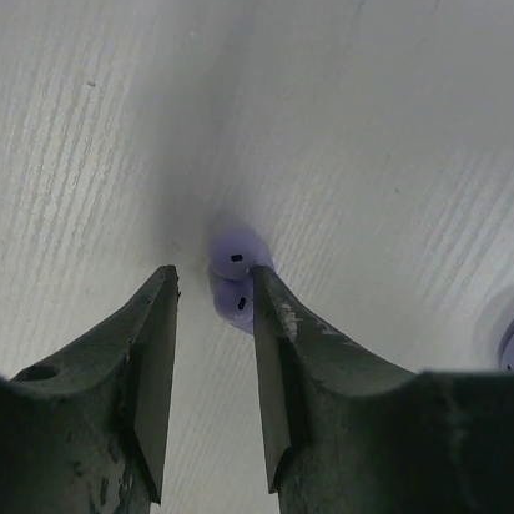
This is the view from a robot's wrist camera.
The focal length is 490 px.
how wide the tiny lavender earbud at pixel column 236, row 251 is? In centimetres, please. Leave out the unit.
1.8
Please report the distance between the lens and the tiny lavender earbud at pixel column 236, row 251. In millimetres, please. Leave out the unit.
150
